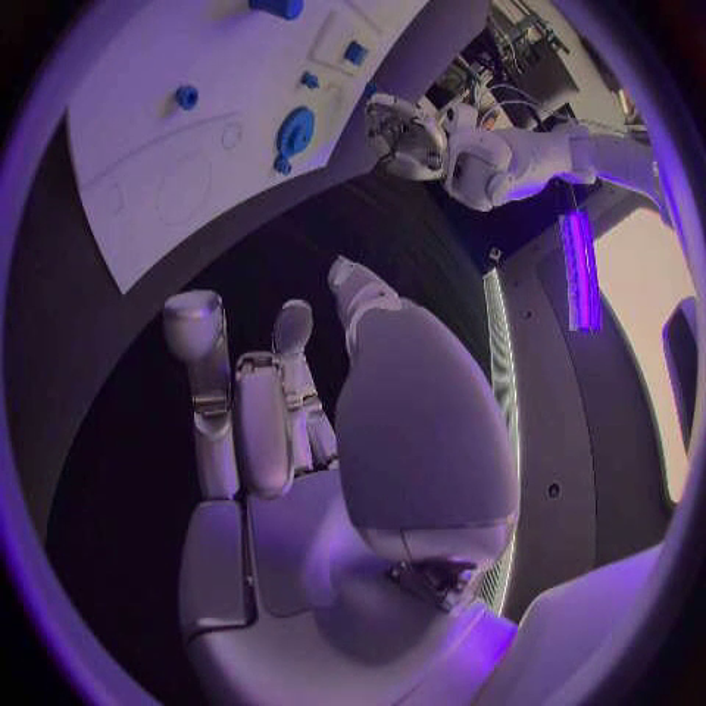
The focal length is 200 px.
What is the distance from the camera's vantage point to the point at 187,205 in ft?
0.460

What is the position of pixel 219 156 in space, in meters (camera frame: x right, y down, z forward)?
(-0.128, -0.156, 0.135)

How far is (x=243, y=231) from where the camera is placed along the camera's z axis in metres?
0.281

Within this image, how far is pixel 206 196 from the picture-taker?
0.514ft

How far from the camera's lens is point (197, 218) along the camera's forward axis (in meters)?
0.166

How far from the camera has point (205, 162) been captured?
12.5 centimetres

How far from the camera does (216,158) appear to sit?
5.23 inches

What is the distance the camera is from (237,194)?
200 mm

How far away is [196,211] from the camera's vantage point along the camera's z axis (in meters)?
0.157

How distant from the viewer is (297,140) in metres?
0.192
